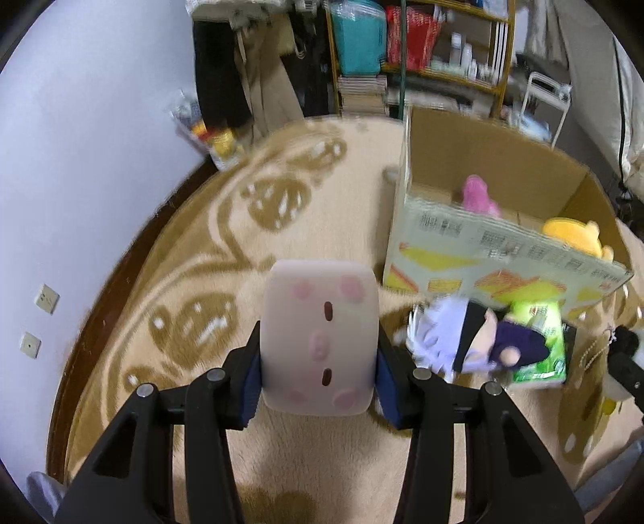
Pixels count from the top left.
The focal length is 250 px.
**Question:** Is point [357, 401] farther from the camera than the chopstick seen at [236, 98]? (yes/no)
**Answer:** I don't see the chopstick anywhere in the frame.

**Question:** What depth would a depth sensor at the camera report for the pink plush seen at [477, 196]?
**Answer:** Its depth is about 207 millimetres.

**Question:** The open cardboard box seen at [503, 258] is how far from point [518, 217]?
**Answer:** Estimated: 181 millimetres.

